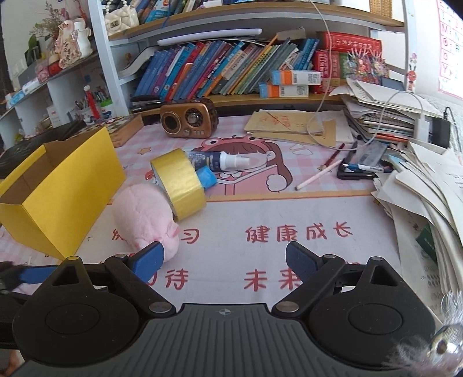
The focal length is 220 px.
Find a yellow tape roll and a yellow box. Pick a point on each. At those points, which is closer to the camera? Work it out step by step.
Yellow tape roll: at (174, 172), depth ≈ 25.5 cm
Yellow box: at (52, 199), depth ≈ 22.9 cm
Depths: 22.9 < 25.5
Closer: yellow box
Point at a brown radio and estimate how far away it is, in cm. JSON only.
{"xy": [193, 118], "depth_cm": 46.2}
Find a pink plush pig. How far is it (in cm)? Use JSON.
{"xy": [142, 212], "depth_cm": 21.9}
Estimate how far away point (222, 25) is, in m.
0.54
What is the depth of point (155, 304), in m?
0.06
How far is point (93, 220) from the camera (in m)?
0.31
